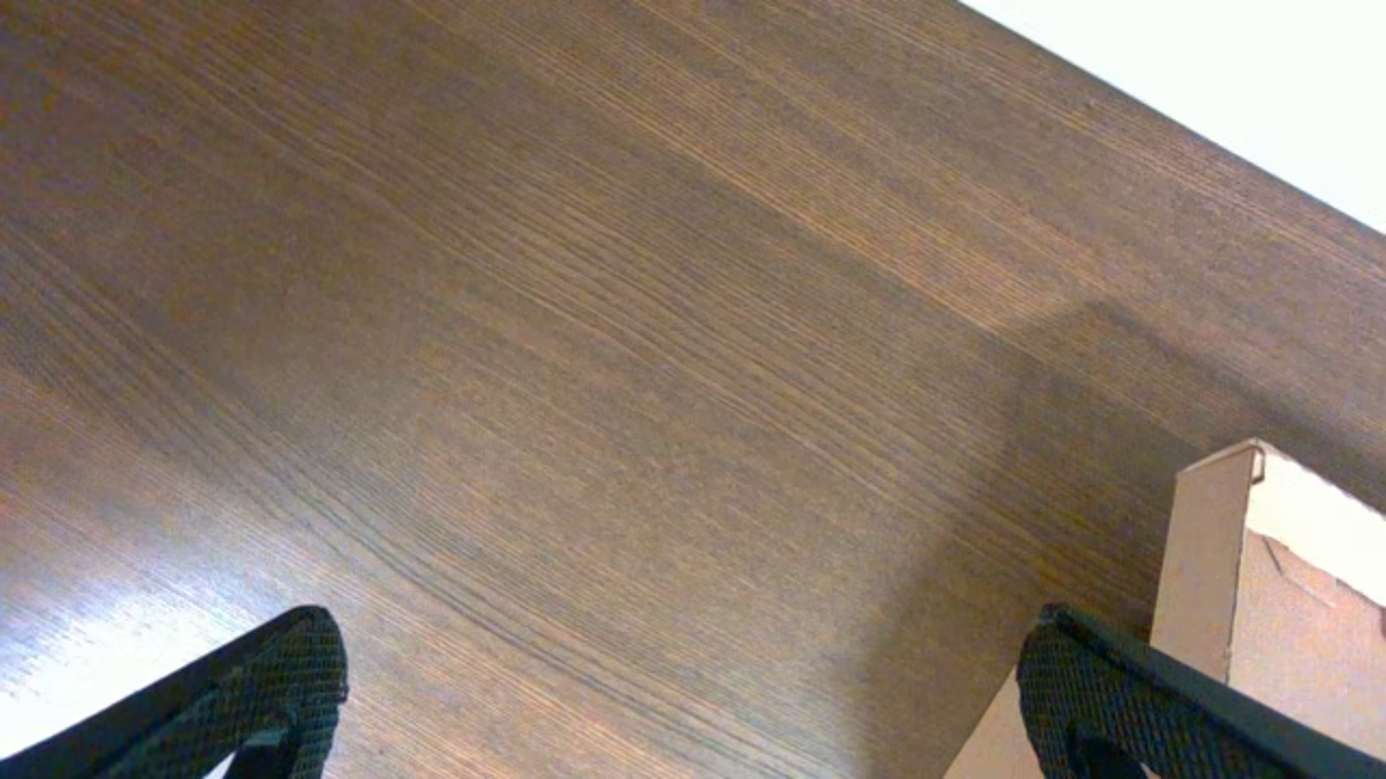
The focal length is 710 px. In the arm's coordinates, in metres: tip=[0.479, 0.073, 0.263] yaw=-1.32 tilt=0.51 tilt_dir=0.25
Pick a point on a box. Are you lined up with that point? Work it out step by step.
Box: at (1278, 585)
Going straight down, the gripper lands at: (693, 482)
Gap right in the image ≈ 0.268 m
Gap up in the image ≈ -0.041 m
Image right, in the arm's axes = (cos(yaw), sin(yaw)) = (cos(-1.32), sin(-1.32)) = (0.248, -0.969)
Image up, in the arm's axes = (-sin(yaw), cos(yaw)) = (0.969, 0.248)
Move = gap right × image right + gap up × image up = 0.268 × (0.248, -0.969) + (-0.041) × (0.969, 0.248) = (0.027, -0.270) m
New position = tip + move = (0.479, 0.073) + (0.027, -0.270) = (0.506, -0.197) m
Distance to move = √(0.027² + (-0.270)²) = 0.271 m
Lined up (within 0.02 m)? 0.271 ≥ 0.02, so no
